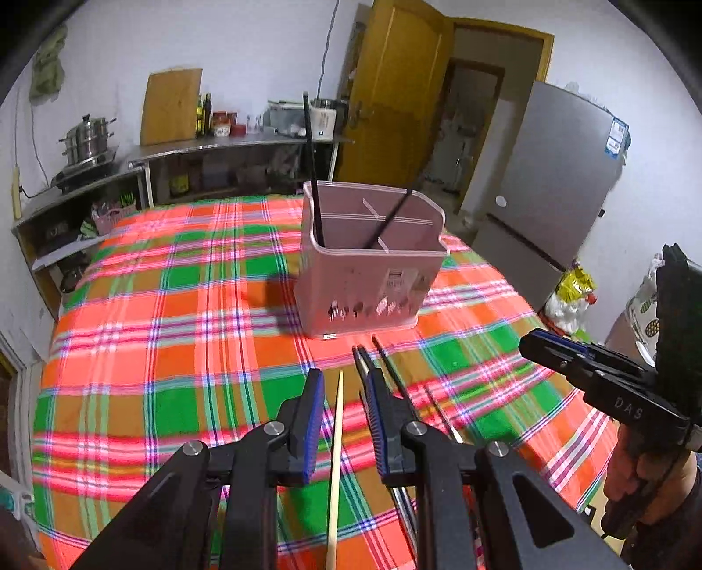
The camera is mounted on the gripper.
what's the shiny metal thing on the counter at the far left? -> a metal pot with a lid
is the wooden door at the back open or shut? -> the wooden door is open.
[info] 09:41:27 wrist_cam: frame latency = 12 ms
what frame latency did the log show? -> the log showed a frame latency of 12 ms.
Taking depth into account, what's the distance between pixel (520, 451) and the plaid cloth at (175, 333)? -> Roughly 396 mm
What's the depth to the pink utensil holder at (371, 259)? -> Roughly 240 mm
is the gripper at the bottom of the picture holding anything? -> no, its jaws are apart and nothing is gripped between them.
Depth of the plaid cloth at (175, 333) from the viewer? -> Roughly 249 mm
